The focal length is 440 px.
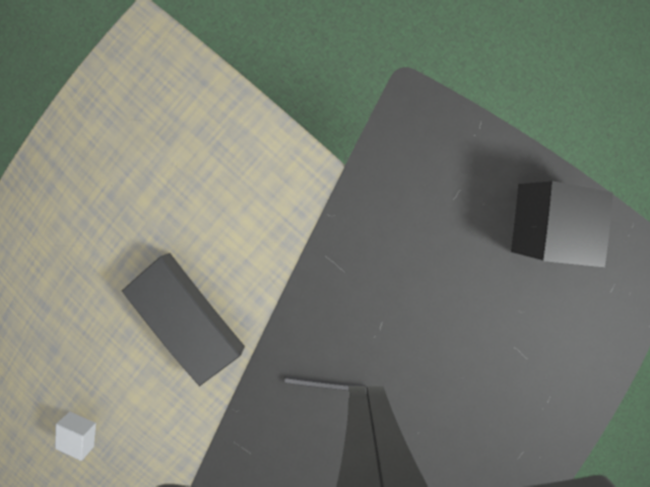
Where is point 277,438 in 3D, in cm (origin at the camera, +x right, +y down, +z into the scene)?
(-4.5, 18.3, 38.6)

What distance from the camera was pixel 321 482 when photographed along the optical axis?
0.391 metres

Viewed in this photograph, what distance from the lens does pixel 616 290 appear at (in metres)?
0.382

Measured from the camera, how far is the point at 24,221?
1.190ft

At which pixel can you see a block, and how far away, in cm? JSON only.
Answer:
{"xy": [183, 319], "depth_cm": 34.6}

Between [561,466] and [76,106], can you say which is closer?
[76,106]

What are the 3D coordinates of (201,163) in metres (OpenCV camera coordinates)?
(-0.105, -0.068, 0.363)

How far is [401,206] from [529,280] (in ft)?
0.461

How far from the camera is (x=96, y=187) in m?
0.362

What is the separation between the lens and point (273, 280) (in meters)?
0.373

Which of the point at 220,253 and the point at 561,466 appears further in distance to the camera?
the point at 561,466

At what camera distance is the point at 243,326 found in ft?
1.234

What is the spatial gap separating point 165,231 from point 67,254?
0.104 m

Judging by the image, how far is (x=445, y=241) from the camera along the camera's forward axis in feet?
1.223

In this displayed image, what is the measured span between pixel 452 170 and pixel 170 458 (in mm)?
382

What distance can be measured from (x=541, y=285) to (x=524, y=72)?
1.002 metres

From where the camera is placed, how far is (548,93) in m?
1.141
